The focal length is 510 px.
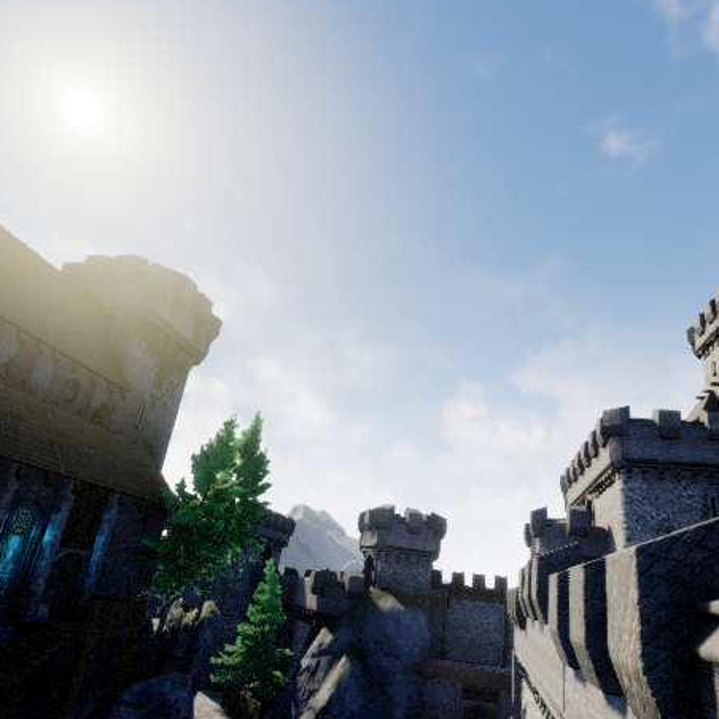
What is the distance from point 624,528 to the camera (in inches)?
1193

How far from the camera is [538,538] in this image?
123ft

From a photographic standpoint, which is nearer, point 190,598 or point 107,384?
point 107,384

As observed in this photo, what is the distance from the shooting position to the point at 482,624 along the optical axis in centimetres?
4237

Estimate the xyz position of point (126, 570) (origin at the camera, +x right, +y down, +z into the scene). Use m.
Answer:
(-11.99, 11.10, 26.98)

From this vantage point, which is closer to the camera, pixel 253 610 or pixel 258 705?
pixel 258 705

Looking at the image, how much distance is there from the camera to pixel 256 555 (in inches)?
2214

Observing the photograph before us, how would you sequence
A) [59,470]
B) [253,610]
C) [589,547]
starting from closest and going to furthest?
[59,470], [589,547], [253,610]

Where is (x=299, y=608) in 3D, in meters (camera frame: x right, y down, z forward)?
(-5.55, 24.13, 48.13)

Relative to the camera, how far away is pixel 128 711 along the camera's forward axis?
2136cm

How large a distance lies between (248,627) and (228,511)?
15661mm

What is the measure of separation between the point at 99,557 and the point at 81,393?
863 cm

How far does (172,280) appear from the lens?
34.6 meters

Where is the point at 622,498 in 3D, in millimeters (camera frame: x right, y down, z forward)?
(17169, 9104, 31104)

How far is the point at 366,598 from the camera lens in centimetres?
4112

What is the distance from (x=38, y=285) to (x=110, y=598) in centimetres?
1595

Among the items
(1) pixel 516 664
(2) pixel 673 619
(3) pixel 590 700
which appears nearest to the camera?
(2) pixel 673 619

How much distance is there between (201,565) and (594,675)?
958 inches

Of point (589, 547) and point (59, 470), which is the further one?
point (589, 547)

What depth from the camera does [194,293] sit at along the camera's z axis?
3626cm

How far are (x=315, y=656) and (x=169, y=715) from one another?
59.2 ft

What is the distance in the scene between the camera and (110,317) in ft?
110

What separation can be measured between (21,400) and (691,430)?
37078 mm
